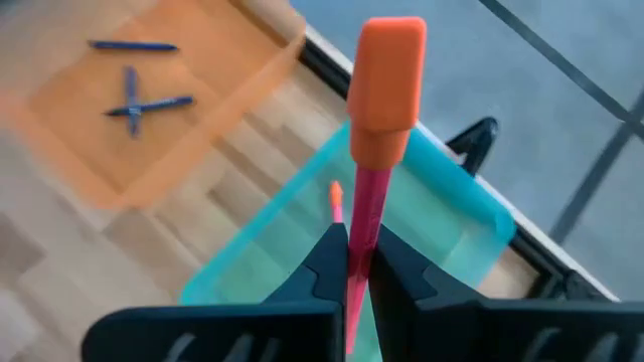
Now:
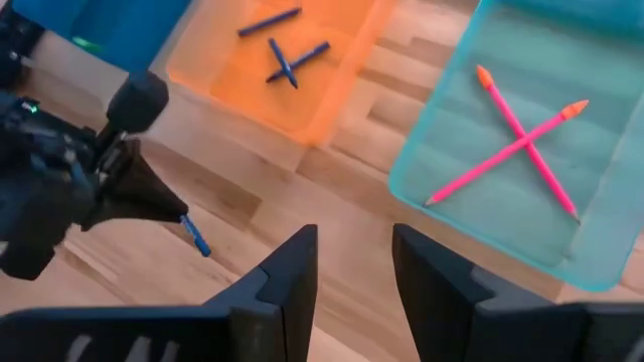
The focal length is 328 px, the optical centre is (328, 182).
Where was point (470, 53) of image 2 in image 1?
[329, 162]
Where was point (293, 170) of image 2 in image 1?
[100, 229]
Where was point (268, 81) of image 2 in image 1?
[107, 114]
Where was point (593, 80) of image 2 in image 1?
[420, 226]
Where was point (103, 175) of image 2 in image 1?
out of view
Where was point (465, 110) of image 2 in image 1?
[305, 218]
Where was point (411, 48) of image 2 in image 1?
[277, 135]
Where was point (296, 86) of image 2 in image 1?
[135, 135]
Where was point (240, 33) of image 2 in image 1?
[95, 44]
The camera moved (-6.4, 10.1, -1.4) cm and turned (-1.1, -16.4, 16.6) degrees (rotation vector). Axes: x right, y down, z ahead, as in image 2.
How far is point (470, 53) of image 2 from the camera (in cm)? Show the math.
Match in image 1: (329, 162)
Lens distortion: small
Corrected for the turn = (329, 162) rotated by (1.1, 16.4, -16.6) degrees = (417, 141)
Disparity in y = 141 - 53 = 88 px
Pixels from centre = 141 - 182 = -41 px
Depth = (focal length * move down - pixels from centre * move ahead) / disparity = (328 * 10.1 - (-41) * (-1.4)) / 88 = (3312.8 - 57.4) / 88 = 3255.4 / 88 = 37.0 cm
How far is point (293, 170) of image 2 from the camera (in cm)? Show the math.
Match in image 1: (100, 229)
Lens distortion: small
Corrected for the turn = (100, 229) rotated by (1.1, 16.4, -16.6) degrees = (236, 259)
Disparity in y = 259 - 170 = 89 px
Pixels from centre = 259 - 182 = 77 px
Depth = (focal length * move down - pixels from centre * move ahead) / disparity = (328 * 10.1 - 77 * (-1.4)) / 89 = (3312.8 - (-107.8)) / 89 = 3420.6 / 89 = 38.4 cm
